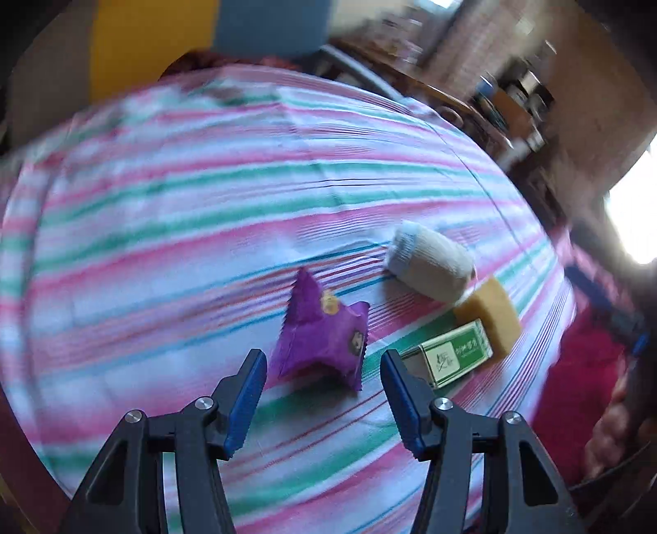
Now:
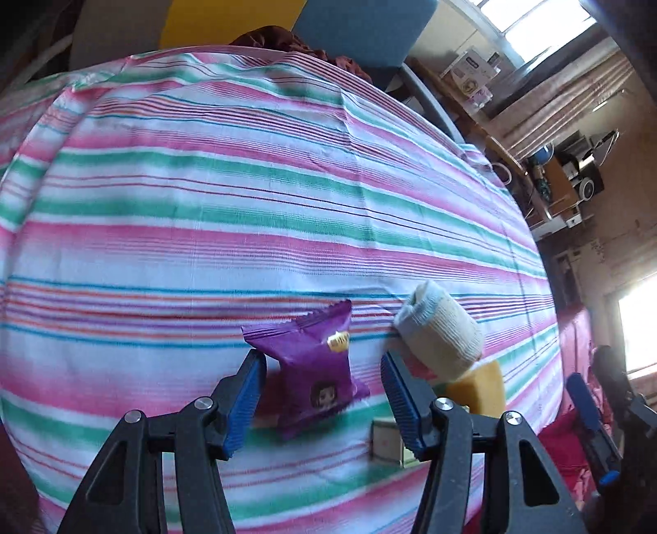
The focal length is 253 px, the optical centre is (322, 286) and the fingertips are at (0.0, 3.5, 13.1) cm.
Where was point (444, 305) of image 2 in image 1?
[423, 235]
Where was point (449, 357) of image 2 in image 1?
[444, 281]
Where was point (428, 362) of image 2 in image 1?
[427, 292]
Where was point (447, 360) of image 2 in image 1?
[444, 284]
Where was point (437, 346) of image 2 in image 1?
[430, 273]
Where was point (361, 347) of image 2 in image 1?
[363, 295]
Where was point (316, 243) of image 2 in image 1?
[294, 220]
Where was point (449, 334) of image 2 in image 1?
[436, 258]
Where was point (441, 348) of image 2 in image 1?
[434, 273]
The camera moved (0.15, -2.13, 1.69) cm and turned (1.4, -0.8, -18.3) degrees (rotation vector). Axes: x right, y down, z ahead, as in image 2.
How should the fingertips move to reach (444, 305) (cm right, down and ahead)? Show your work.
Same point in image 1: (423, 235)
Lens distortion: too large to triangulate
Depth ≈ 15.9 cm
Right of the camera ≈ 8.4 cm
Down from the camera ≈ 1.3 cm
From the fingertips = (right, down, depth) - fingertips = (8.4, 1.3, 15.9) - (0.0, 3.5, 13.1) = (8.4, -2.2, 2.8) cm
Is that point where the fingertips would close? no
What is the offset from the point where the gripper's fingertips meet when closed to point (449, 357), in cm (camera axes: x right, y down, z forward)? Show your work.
Same point in image 1: (444, 281)
Lens distortion: too large to triangulate
Depth ≈ 15.4 cm
Right of the camera ≈ 8.7 cm
Down from the camera ≈ 4.9 cm
From the fingertips = (right, down, depth) - fingertips = (8.7, 4.9, 15.4) - (0.0, 3.5, 13.1) = (8.7, 1.4, 2.3) cm
Is that point where the fingertips would close? no
